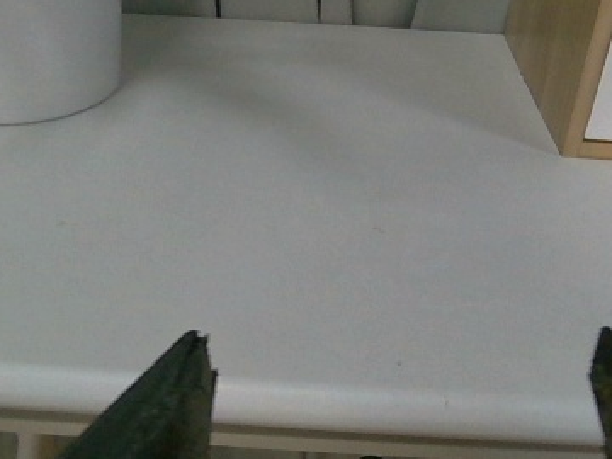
Query: From this vantage point, how far off is the spot at (599, 153) in centimetres?
Result: around 44.8 centimeters
Query: Which sits in front relative to the camera, the spot at (281, 90) or the spot at (354, 266)?
Result: the spot at (354, 266)
Query: Let me know the depth of the spot at (604, 320). In centimetres, please.
Result: around 31.9 centimeters
